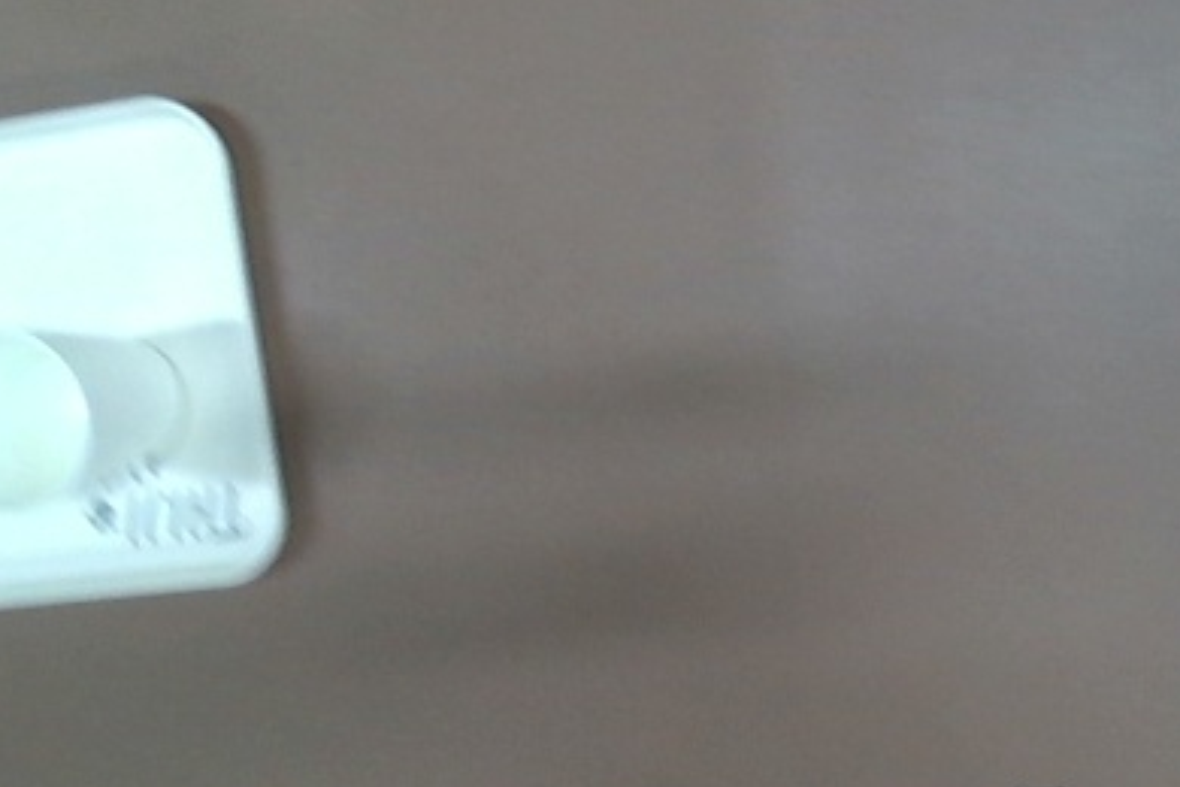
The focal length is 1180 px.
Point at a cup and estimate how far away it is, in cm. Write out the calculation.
Position in the image: (22, 416)
Opposite edges: (18, 330), (77, 489)
Apparent size = sqrt((77 - 18)^2 + (489 - 330)^2) = 170 px
Physical size: about 6.8 cm
Depth = focal length * physical size / apparent size = 1180 * 6.8 / 170 = 47.2 cm
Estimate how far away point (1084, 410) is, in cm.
49.0
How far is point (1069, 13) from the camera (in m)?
0.474
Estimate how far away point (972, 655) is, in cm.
50.7
